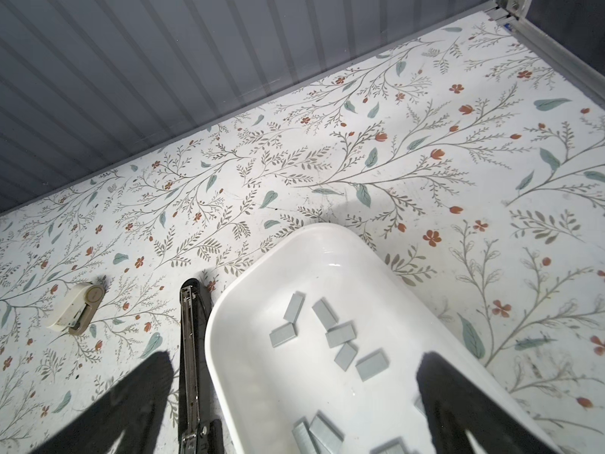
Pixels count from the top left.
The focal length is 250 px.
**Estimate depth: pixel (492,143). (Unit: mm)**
295

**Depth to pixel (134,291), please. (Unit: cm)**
35.7

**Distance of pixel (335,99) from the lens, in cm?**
41.0

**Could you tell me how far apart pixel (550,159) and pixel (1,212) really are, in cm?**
108.9

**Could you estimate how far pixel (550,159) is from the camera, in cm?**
26.9

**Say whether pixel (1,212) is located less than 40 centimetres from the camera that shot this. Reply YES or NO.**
NO

